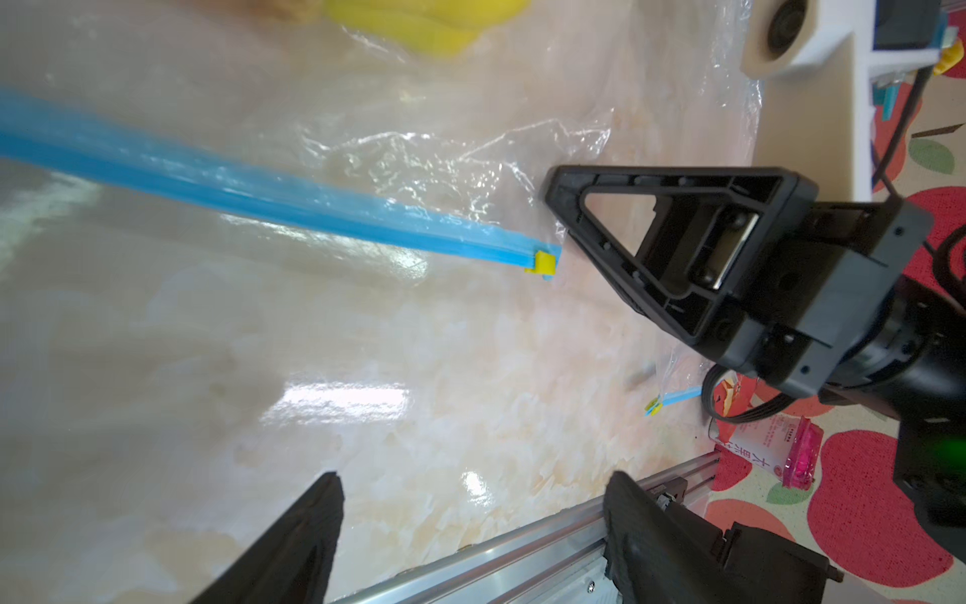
I need the distance from the fingertips to the yellow slider @ <544, 261>. Roughly is fine.
About 0.13m from the yellow slider @ <544, 261>.
Before grasping the blue zip strip @ <261, 193>, should you move the gripper right? True or false?
False
For the gripper to line up with the blue zip strip @ <261, 193>, what vertical move in the end effector's frame is needed? Roughly is fine.
Shift 0.07m up to line up.
How far forward of the tool tip is the blue zip strip @ <261, 193>, along the tool axis? Roughly is fine.
The blue zip strip @ <261, 193>: 0.04m.
